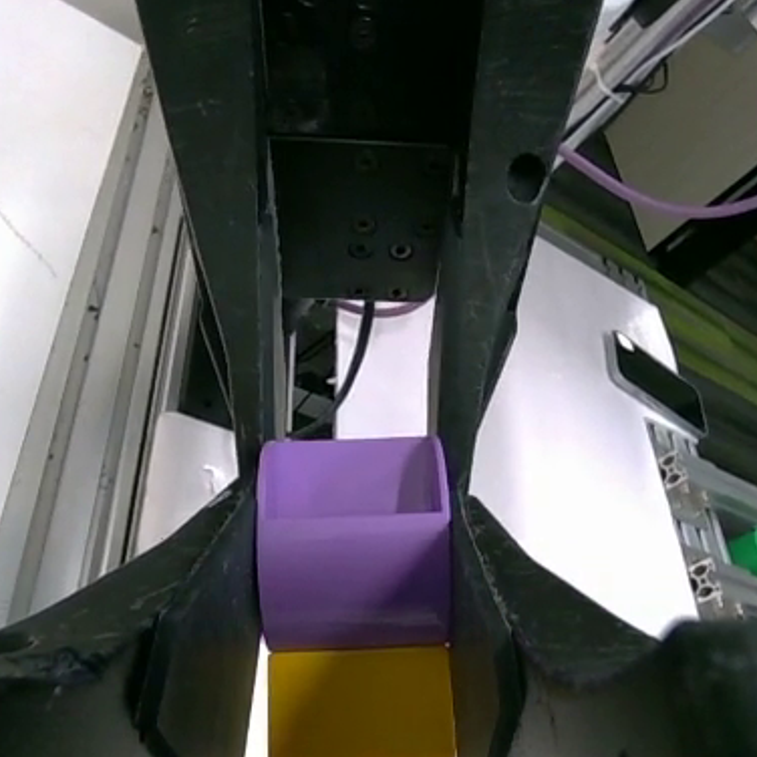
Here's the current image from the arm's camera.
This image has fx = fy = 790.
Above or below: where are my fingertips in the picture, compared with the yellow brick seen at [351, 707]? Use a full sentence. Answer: The fingertips appear above the yellow brick seen at [351, 707] in the picture.
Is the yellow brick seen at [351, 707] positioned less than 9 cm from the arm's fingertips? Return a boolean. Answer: True
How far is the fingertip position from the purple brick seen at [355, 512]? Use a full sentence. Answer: The purple brick seen at [355, 512] sits 1.1 cm from the gripper's fingertips.
